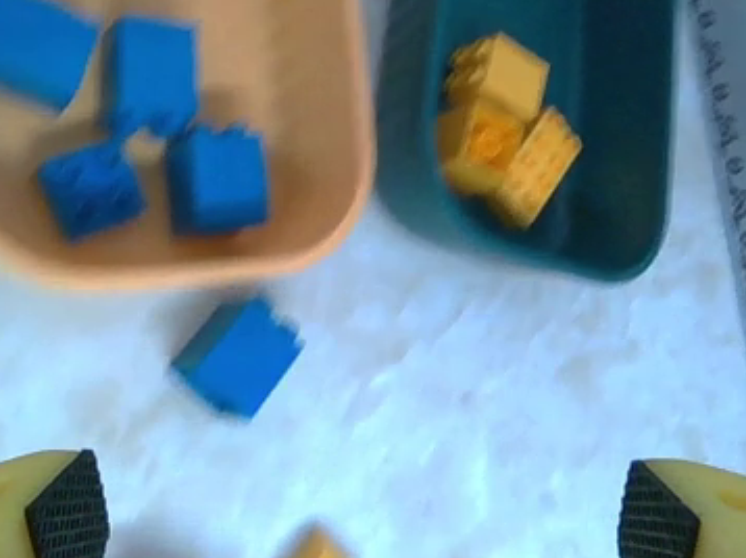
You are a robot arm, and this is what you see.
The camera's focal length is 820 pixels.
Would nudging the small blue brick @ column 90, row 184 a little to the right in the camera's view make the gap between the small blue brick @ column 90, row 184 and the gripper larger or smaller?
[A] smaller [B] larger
[A]

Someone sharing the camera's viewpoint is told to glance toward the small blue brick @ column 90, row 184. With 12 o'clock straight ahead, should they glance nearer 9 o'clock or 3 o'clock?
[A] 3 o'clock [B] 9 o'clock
[B]

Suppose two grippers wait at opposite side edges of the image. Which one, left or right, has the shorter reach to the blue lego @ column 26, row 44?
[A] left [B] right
[A]

